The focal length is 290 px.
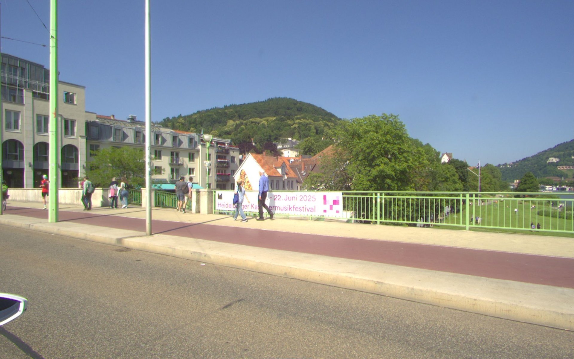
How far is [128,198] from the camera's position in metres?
16.7

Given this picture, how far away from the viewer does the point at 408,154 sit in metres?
28.7

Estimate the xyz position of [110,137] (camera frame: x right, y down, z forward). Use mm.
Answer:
(-26805, -6865, 44451)

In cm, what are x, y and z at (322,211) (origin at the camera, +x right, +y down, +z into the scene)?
(124, 92, 1050)

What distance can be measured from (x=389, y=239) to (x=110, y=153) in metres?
38.7

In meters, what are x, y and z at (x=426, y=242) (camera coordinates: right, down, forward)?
(3.22, 1.28, 6.82)

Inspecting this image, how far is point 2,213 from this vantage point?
14.4m

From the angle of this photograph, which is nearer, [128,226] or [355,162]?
[128,226]

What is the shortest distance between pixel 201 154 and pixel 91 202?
40268mm

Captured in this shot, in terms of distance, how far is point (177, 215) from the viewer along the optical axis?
1282cm

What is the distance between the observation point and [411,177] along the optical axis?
114ft

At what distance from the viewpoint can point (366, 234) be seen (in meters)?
7.82

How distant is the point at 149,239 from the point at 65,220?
634 cm

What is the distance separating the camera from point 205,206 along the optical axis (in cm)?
1326

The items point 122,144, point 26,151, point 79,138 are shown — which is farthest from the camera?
point 122,144

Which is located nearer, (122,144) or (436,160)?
(122,144)

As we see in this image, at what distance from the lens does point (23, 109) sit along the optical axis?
35519mm

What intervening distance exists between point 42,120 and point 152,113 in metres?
40.7

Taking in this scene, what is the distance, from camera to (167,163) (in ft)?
167

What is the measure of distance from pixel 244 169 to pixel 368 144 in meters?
28.6

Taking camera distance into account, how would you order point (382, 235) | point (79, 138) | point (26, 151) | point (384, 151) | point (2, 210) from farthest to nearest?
point (79, 138) → point (26, 151) → point (384, 151) → point (2, 210) → point (382, 235)

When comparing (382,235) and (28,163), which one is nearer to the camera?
(382,235)

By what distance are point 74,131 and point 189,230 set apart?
137 feet
